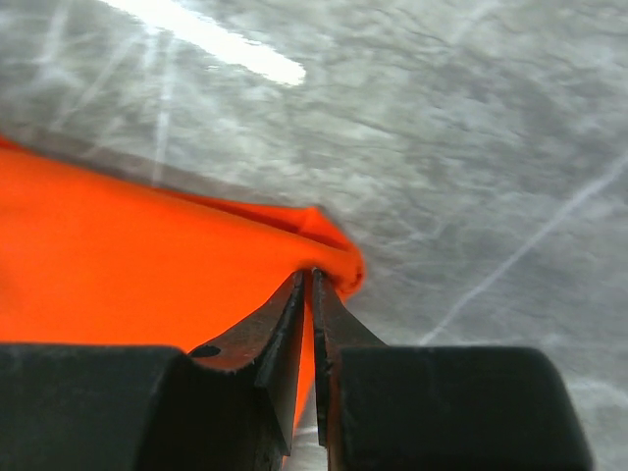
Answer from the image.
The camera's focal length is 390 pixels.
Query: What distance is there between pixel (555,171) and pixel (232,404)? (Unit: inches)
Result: 5.7 inches.
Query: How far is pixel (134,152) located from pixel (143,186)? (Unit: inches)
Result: 0.6 inches.
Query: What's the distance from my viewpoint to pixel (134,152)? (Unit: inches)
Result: 6.2 inches.
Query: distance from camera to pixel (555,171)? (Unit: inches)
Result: 5.7 inches.
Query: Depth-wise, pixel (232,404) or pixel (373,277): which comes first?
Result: Pixel (232,404).
